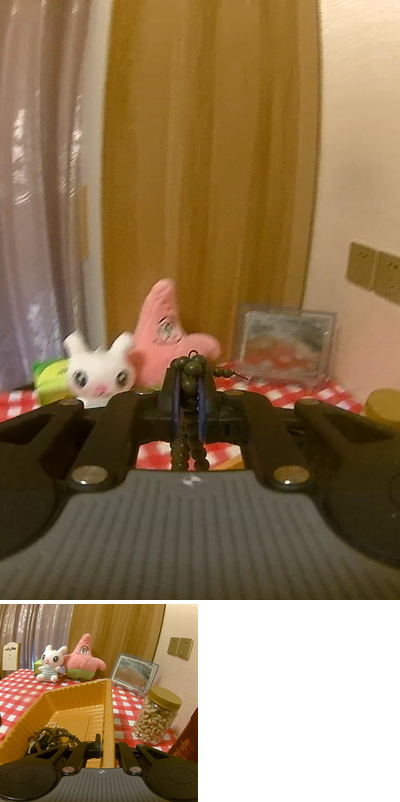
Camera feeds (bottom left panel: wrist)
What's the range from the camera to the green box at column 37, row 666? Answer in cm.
52 cm
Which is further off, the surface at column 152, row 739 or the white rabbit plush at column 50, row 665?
the white rabbit plush at column 50, row 665
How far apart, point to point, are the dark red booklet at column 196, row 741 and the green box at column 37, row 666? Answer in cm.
67 cm
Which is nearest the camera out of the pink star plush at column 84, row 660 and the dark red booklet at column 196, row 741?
the dark red booklet
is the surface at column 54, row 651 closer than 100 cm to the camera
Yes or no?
yes
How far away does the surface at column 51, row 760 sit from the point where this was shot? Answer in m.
0.06 m
